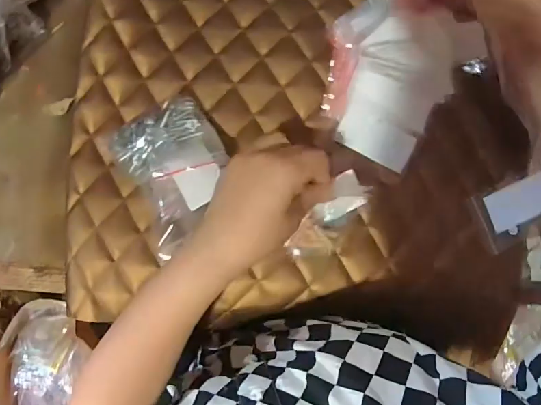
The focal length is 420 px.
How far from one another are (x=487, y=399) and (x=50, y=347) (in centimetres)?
68.5

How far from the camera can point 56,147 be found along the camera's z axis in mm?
435

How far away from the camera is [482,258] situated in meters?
0.417

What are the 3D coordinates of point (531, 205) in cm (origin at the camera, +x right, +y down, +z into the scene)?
(29.4, -0.5, 41.2)

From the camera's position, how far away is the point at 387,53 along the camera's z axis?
0.415m

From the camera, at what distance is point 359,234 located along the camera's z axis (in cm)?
41.1

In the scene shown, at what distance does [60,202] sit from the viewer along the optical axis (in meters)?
0.427

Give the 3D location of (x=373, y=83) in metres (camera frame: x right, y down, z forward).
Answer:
(0.104, -0.125, 0.415)

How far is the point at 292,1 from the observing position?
17.25 inches

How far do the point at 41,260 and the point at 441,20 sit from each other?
52.7 centimetres

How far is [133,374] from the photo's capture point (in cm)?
31.0

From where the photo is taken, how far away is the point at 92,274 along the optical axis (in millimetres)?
416

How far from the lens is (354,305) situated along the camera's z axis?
1.388 feet

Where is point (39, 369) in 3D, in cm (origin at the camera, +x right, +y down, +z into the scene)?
(-42.0, 28.4, 62.8)
